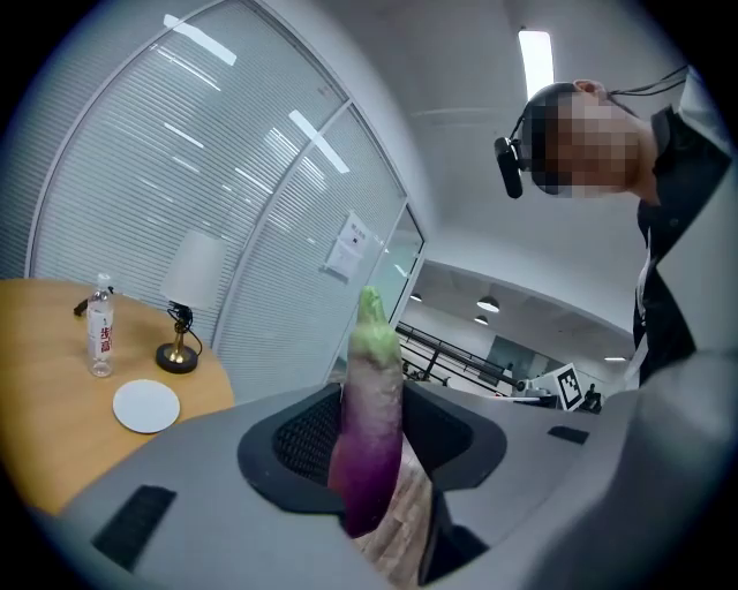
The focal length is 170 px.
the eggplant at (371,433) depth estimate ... 8 centimeters
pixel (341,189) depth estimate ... 112 centimeters
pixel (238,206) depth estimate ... 68 centimeters
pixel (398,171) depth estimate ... 144 centimeters
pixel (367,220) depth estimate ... 141 centimeters
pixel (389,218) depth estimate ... 163 centimeters
